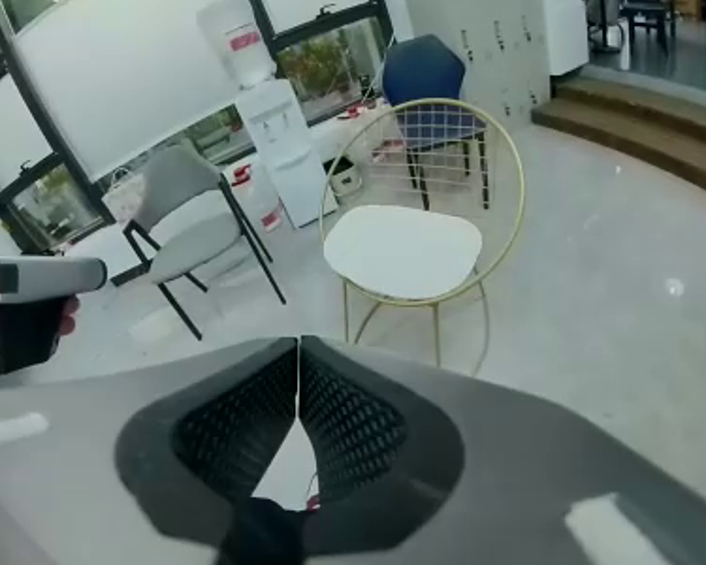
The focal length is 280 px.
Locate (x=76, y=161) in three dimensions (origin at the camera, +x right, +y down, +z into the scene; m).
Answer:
(-1.971, -0.751, 1.326)

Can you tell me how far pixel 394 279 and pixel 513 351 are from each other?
1.899ft

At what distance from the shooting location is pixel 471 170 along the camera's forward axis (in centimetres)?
159.5

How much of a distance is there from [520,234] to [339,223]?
0.90 metres

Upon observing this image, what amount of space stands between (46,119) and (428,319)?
8.517 feet

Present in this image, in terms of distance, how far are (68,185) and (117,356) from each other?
4.598 feet

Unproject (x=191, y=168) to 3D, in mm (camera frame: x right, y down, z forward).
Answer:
(-738, -496, 1090)

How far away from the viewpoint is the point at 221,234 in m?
1.07

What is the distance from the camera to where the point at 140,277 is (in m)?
1.77

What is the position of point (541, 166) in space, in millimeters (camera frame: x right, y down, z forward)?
(1132, -605, 1475)

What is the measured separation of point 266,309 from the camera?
52.95 inches

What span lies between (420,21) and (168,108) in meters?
1.80

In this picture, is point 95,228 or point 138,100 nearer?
point 138,100

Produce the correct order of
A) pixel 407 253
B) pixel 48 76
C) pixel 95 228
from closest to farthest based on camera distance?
pixel 407 253
pixel 48 76
pixel 95 228

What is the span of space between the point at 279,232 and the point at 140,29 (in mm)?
1630

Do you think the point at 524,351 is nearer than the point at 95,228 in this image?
Yes

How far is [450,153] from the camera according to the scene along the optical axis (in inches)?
68.35

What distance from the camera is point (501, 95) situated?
154.3 cm

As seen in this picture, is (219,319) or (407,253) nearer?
(407,253)

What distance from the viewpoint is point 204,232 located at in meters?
1.12

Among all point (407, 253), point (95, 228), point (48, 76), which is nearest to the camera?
point (407, 253)

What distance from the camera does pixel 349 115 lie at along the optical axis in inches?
59.16

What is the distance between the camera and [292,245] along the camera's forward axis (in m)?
1.61
